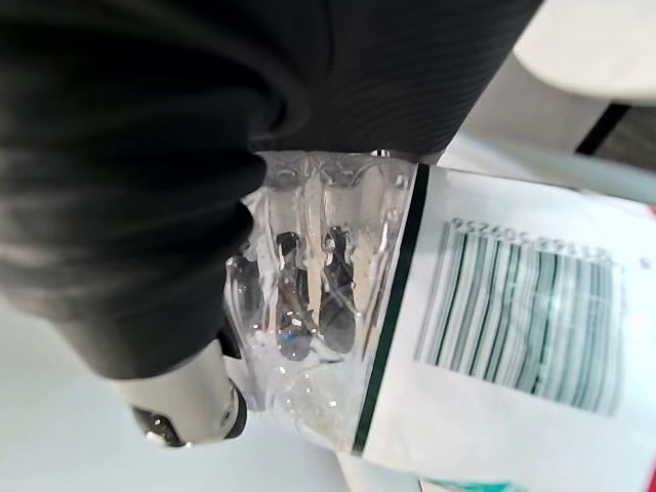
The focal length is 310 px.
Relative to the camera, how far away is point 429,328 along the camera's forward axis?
0.220ft

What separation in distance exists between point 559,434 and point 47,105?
99mm

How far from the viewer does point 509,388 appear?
6.4 cm

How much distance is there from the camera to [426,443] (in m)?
0.069

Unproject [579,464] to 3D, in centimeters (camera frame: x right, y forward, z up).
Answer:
(5.2, 6.1, -4.1)

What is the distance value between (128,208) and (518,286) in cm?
7.4

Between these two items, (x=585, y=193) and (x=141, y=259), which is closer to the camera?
(x=141, y=259)

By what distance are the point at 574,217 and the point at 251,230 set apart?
70 millimetres

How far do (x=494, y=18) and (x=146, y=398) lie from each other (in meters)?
0.091

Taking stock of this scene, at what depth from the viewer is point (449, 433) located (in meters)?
0.067

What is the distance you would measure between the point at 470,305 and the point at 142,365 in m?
0.068

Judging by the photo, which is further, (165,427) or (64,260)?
(165,427)

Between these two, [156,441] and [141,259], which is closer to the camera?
[141,259]

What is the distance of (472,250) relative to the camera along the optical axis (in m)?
0.068

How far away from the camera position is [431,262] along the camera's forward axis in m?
0.068

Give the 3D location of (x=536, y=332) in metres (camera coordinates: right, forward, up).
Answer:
(0.045, 0.064, -0.015)

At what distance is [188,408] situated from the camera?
0.068 metres

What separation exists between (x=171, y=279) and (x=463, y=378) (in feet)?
0.202

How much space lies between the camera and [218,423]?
73 mm

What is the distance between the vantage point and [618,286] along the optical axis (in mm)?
62

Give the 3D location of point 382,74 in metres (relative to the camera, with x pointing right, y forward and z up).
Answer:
(0.010, 0.051, 0.030)
